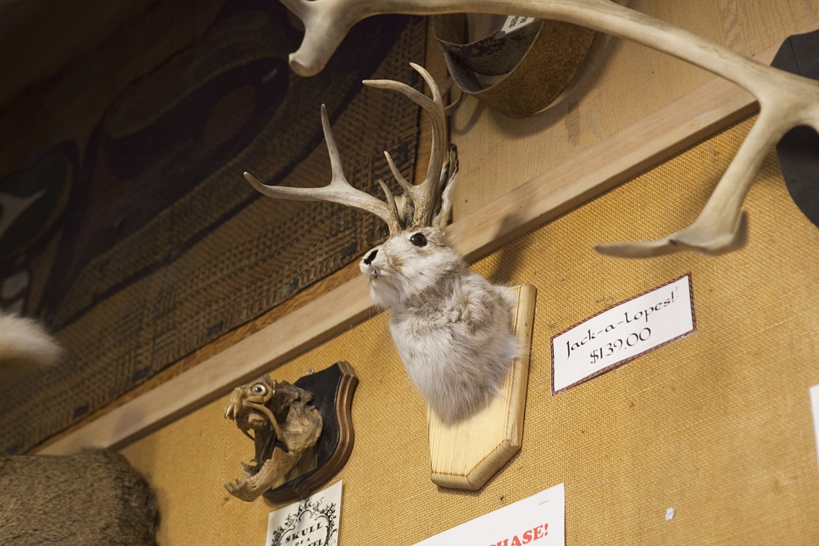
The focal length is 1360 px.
Width across the antler tine near (439, 144), please. Answer: 0.07 m
Am I right that the antler on jackalope near (413, 191) is wider than 0.3 m? Yes or no? Answer: no
What's the overall length of the rabbit head taxidermy? Answer: 0.36 m
Distance of the light wood mounting plaque near (491, 423) relative to the handwritten price tag near (622, 333)? Answer: 0.16 m
